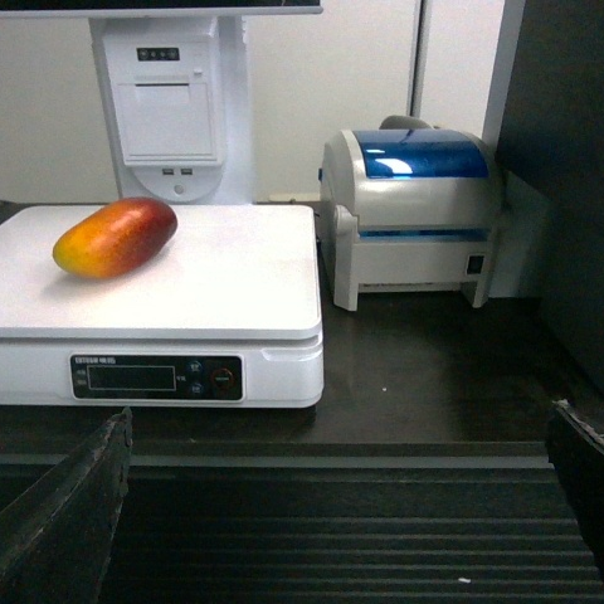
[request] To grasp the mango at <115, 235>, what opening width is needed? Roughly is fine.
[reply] 59mm.
